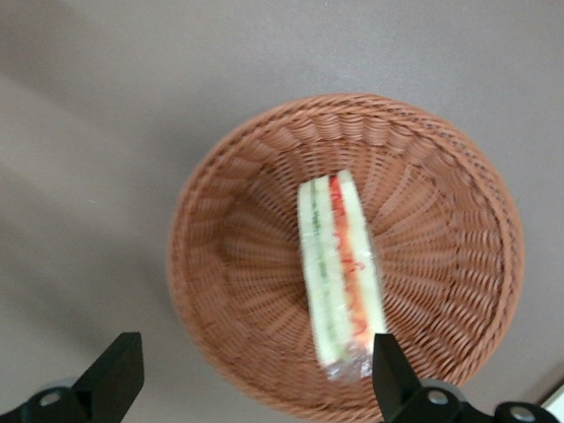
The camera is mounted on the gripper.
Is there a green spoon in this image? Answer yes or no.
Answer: No.
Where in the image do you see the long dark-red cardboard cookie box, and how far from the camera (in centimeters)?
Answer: No long dark-red cardboard cookie box in view, so I can't say.
The sandwich: more than 56 centimeters from the lens or not? Answer yes or no.
Answer: No.
